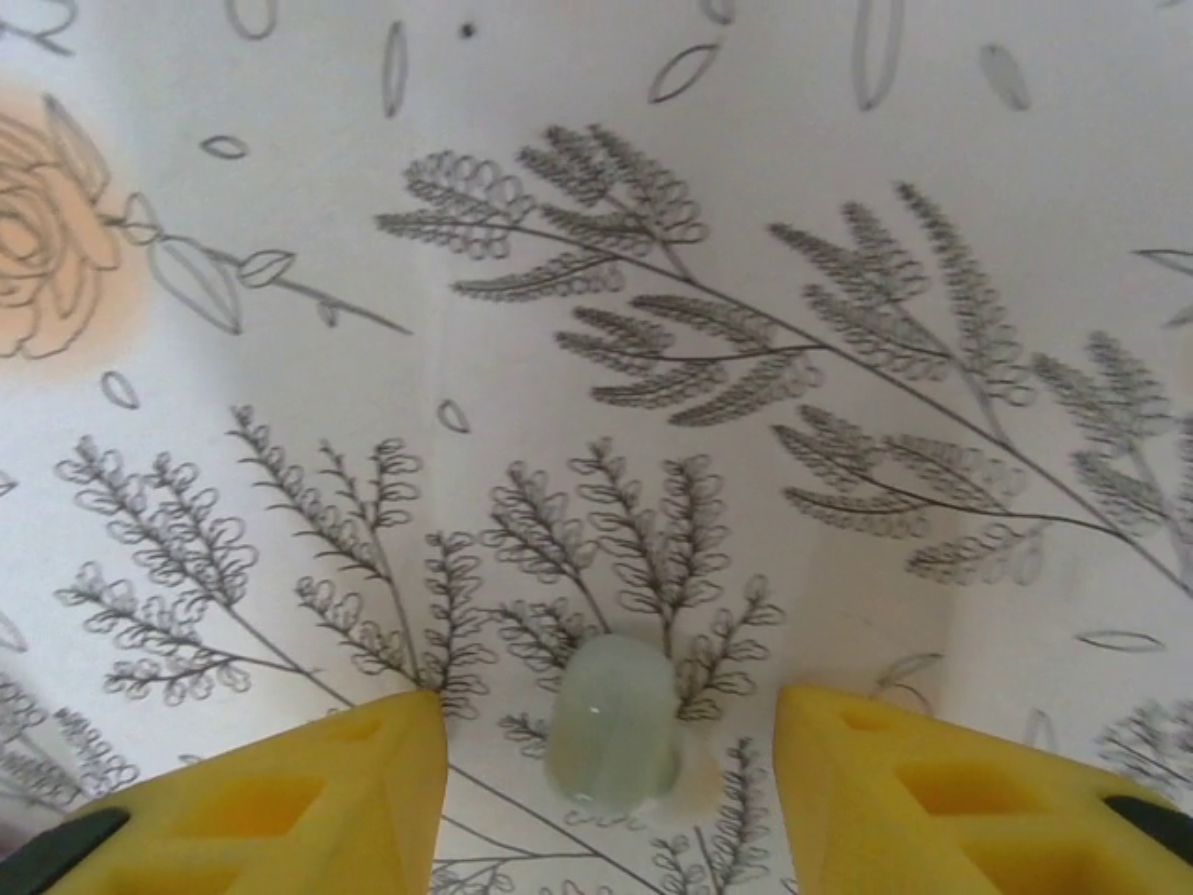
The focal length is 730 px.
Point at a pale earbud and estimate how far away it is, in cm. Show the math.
Position in the image: (616, 729)
Edge pixels: (611, 634), (618, 817)
Apparent size = sqrt((618 - 611)**2 + (817 - 634)**2) = 183 px
Actual size ~ 2.2 cm
Distance from the camera = focal length * actual size / apparent size = 730 * 2.2 / 183 = 8.8 cm
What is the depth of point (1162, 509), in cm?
8.7
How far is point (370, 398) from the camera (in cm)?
8.2
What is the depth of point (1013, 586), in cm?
9.0
